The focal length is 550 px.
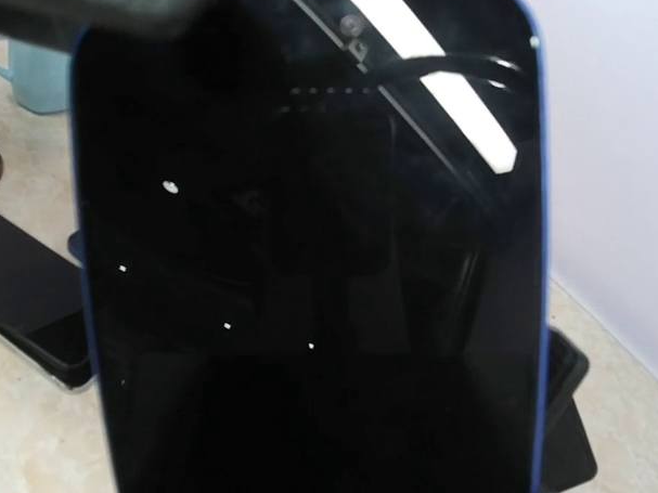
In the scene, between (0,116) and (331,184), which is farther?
(0,116)

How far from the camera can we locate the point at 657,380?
0.589 m

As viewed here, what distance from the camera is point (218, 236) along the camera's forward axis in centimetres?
7.8

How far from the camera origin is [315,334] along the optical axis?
80mm

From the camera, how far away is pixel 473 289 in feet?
0.258

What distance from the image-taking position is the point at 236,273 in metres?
0.079

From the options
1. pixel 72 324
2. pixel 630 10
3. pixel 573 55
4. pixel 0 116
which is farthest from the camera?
pixel 573 55

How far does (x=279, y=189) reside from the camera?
0.077 m

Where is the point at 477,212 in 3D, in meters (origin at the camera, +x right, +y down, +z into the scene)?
(0.021, -0.005, 0.077)

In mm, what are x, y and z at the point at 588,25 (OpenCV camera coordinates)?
(292, -248, 565)

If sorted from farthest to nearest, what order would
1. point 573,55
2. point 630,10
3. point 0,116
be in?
point 573,55, point 630,10, point 0,116

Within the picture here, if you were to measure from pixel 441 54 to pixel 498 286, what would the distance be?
1.34 inches

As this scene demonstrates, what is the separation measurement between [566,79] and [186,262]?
2.072ft

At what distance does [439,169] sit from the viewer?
0.076m

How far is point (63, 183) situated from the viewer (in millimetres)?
455

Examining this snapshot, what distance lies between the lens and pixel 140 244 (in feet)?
0.258

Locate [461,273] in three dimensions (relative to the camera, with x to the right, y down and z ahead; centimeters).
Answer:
(1.9, 0.4, 7.8)

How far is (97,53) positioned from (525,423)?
3.35 inches

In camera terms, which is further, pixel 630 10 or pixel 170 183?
pixel 630 10

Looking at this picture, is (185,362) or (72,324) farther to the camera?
(72,324)

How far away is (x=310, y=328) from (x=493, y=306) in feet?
0.088

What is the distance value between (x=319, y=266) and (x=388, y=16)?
0.119ft

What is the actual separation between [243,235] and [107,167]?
2.2 cm
